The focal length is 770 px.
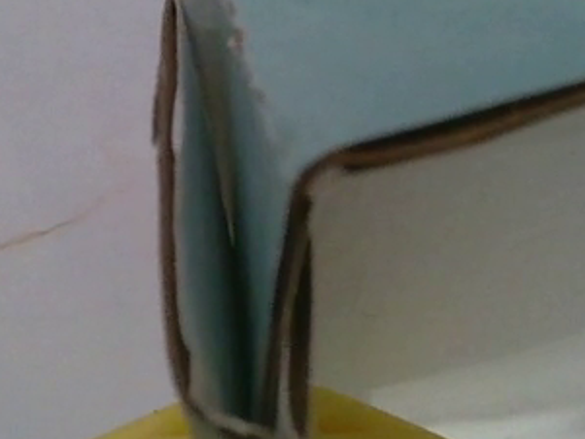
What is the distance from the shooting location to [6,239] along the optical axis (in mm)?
204

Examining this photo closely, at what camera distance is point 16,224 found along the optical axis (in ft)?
0.681

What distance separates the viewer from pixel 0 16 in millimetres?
270

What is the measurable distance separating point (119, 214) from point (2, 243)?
32 mm

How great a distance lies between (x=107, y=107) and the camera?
0.236 m

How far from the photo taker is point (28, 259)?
200mm

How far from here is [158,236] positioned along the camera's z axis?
0.201 m

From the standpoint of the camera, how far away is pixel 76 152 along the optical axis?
224 millimetres

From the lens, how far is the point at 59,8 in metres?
0.271

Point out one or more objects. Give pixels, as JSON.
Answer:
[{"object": "paper box", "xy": [512, 8]}]

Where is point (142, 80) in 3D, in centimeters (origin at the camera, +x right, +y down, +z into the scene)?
(-4.9, -4.5, 24.4)

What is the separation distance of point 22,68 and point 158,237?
3.61 inches

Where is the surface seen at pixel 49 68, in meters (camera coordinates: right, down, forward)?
(-0.081, -0.050, 0.249)
